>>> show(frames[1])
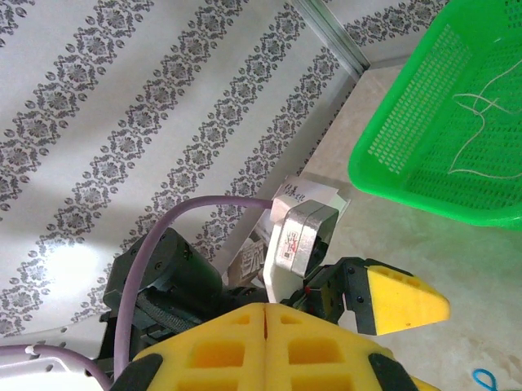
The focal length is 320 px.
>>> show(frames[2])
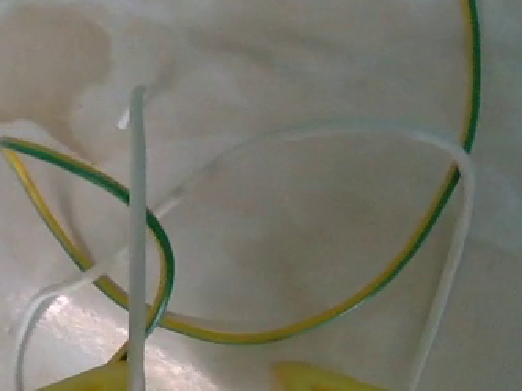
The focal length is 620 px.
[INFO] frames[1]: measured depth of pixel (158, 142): 65.5 cm
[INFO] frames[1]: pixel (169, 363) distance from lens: 6.0 cm
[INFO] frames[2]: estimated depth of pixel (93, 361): 12.0 cm
